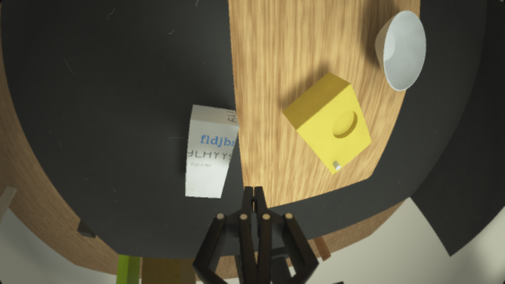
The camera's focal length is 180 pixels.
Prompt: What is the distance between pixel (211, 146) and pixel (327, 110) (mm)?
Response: ~107 mm.

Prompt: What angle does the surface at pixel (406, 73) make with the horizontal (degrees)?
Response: ~55 degrees.

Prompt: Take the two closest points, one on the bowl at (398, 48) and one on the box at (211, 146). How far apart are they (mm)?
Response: ~150 mm.

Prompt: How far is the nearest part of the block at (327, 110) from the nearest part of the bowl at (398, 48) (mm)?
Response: ~44 mm.

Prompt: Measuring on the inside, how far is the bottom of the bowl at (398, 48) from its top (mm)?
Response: ~34 mm.

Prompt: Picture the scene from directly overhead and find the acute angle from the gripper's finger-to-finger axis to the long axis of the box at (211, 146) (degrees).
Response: ~75 degrees.

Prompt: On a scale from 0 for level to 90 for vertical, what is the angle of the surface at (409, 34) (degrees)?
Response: ~52 degrees.

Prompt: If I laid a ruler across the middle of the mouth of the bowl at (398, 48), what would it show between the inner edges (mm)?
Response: ~91 mm.

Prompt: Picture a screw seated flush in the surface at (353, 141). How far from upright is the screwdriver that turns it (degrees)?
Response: ~0 degrees.

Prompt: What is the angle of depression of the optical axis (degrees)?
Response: ~52 degrees.

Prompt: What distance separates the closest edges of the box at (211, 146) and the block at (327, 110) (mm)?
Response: ~48 mm.

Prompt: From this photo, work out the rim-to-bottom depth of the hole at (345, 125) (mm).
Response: ~6 mm.

